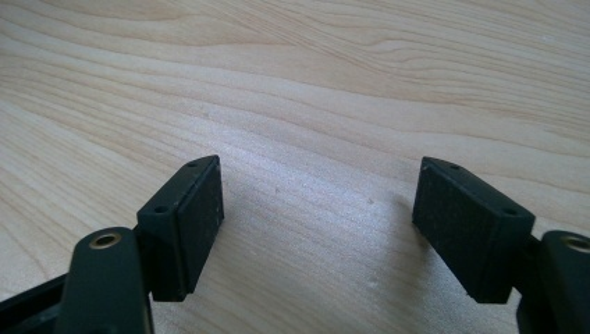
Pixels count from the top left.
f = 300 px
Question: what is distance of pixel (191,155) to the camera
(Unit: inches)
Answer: 4.6 inches

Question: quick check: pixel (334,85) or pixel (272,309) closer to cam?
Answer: pixel (272,309)

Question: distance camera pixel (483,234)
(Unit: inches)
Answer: 2.3 inches

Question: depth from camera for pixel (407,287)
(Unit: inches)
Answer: 3.7 inches

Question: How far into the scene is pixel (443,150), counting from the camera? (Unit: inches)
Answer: 4.6 inches

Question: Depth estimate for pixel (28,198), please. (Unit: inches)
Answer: 4.3 inches

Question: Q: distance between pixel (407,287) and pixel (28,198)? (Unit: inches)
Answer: 5.3 inches

